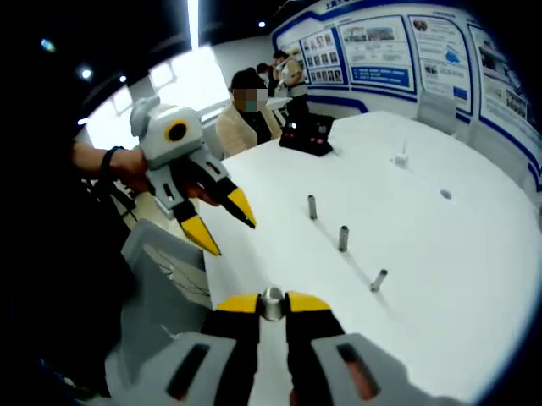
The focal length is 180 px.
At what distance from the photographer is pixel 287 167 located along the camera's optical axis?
55.5cm

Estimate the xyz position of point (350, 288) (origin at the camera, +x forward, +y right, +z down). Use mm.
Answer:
(237, 118, 122)

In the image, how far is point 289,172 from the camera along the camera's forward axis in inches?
20.83

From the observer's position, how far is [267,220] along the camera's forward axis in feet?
1.300

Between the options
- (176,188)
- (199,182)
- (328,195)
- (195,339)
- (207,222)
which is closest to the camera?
(195,339)

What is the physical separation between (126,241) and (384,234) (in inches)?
18.69

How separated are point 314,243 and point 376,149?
44.2 centimetres

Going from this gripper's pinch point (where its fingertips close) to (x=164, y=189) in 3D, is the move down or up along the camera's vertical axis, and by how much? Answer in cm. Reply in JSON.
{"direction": "up", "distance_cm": 8.4}

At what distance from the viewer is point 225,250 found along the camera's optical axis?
35.9cm

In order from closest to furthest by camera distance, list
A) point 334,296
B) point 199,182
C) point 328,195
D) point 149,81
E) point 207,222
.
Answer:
point 199,182, point 334,296, point 328,195, point 207,222, point 149,81

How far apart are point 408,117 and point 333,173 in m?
2.112

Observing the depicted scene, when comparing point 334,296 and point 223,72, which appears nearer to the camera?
point 334,296

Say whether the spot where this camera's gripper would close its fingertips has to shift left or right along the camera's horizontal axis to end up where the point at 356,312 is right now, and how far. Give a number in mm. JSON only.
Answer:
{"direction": "right", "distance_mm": 115}

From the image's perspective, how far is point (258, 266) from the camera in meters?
0.313

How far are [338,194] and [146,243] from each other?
1.413 feet

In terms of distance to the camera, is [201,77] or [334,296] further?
[201,77]

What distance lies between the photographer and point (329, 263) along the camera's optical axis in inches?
11.07

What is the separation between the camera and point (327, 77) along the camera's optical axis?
7.879 ft

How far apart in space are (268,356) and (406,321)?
20.7 cm

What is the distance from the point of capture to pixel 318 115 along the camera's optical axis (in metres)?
0.549

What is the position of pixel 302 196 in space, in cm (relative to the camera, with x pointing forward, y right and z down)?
(42.8, 7.0, -3.2)

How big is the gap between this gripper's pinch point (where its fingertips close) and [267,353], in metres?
0.158

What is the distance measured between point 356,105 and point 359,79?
0.459 metres

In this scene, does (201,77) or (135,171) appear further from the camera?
(201,77)

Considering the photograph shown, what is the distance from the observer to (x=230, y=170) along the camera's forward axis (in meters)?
0.643

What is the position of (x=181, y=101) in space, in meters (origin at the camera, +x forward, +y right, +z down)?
(3.151, -2.139, -2.523)

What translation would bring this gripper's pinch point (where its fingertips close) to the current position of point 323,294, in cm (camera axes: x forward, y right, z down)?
(11.8, 7.1, 6.9)
